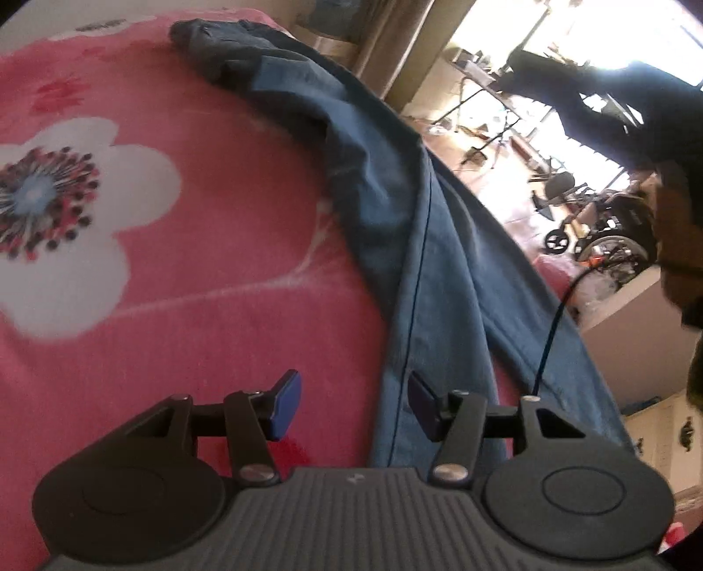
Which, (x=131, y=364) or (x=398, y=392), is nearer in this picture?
(x=131, y=364)

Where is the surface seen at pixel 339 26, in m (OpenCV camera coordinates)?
(-0.063, -1.271, 1.109)

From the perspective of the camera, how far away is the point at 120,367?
14.0cm

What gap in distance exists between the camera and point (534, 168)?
220.5 centimetres

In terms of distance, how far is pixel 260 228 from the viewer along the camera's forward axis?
0.739 feet

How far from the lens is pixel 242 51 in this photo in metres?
0.286

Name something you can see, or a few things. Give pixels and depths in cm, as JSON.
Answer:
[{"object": "pink flowered bed cover", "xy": [184, 281], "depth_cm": 18.2}, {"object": "blue jeans", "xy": [395, 211], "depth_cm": 26.6}]

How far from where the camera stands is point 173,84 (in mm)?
265

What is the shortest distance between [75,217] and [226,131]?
159 millimetres

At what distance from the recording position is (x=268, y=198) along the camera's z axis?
24.1cm

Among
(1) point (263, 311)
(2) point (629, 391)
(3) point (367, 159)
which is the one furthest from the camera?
(2) point (629, 391)

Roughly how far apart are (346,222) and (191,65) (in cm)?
31.6

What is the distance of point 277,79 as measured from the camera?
0.938 feet

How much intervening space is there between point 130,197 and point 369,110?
0.287 metres

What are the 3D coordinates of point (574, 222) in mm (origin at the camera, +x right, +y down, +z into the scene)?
(1209, -448, 1483)

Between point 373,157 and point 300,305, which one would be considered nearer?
point 300,305

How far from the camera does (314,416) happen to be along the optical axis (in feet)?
0.578

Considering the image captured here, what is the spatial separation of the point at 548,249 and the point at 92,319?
1.839 meters
